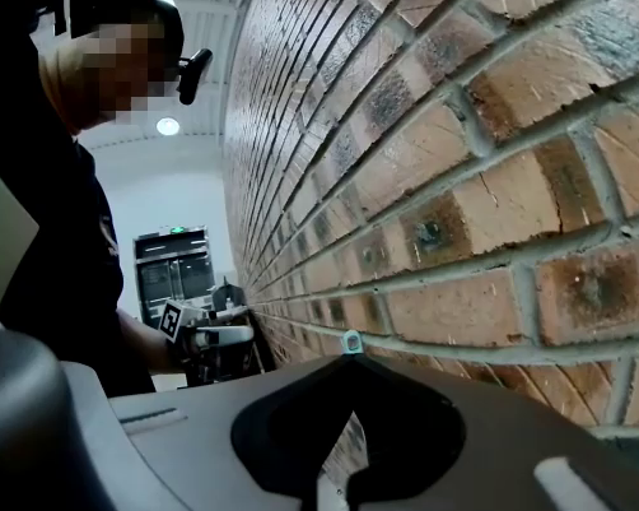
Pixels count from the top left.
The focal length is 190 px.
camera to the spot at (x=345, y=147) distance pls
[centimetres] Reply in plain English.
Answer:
It's about 19 centimeters away.
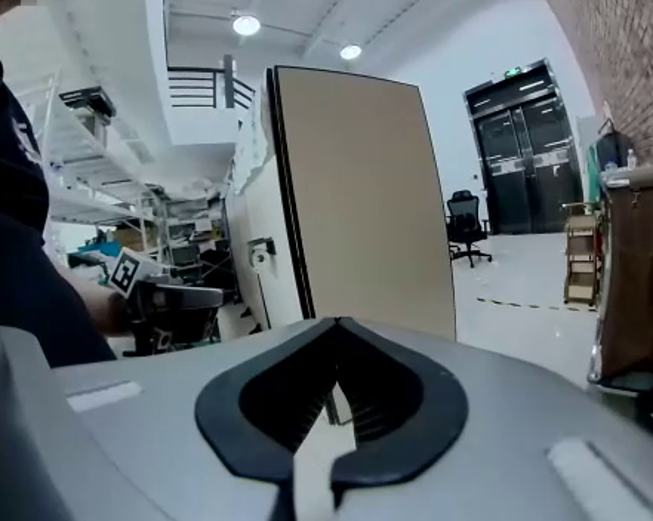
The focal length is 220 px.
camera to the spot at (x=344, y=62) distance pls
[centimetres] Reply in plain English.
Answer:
It's about 446 centimeters away.
